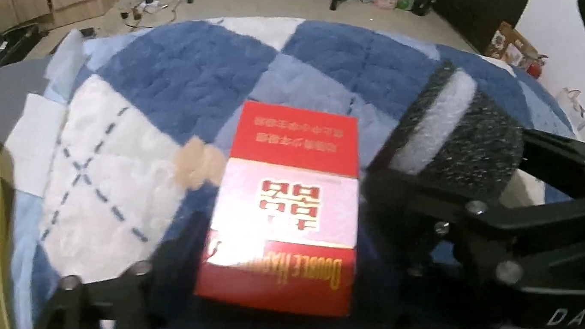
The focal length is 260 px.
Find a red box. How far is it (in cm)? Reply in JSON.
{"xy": [280, 249], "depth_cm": 8.9}
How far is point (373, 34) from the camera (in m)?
0.211
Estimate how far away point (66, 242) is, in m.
0.102
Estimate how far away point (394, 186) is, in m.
0.098
